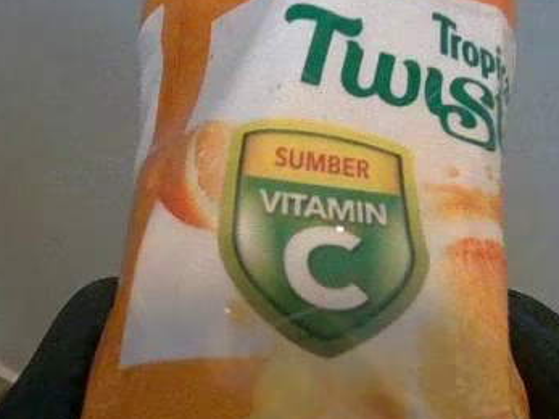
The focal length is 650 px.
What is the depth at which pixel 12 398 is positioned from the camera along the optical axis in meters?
0.069

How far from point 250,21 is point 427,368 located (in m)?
0.043

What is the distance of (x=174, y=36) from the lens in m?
0.084

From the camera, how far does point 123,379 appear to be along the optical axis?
0.206ft

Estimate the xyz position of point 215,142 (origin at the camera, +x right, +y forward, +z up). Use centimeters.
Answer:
(-0.7, 7.0, 0.7)

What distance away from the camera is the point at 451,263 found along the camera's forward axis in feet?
0.224

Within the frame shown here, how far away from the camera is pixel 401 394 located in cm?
6.1

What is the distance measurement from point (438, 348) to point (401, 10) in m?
0.039

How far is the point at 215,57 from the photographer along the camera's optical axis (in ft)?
0.254

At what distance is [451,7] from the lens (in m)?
0.081

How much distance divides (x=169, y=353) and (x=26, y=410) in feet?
0.060

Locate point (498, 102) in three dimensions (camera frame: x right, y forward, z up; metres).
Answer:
(0.027, 0.083, 0.013)

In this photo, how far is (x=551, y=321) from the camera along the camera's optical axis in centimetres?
8.2

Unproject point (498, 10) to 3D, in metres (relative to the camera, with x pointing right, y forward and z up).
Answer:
(0.028, 0.086, 0.025)

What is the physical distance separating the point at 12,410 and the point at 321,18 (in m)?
0.055

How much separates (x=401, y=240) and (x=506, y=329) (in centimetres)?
1.6

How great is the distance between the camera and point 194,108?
75 millimetres
